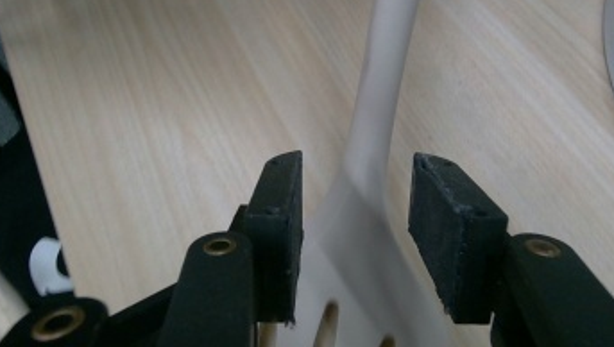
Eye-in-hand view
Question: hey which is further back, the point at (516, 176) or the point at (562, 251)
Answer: the point at (516, 176)

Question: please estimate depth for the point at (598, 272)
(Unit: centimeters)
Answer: about 12.5 cm

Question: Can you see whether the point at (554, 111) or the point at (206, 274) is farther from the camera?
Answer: the point at (554, 111)

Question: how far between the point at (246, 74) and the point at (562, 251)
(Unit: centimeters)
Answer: about 13.8 cm

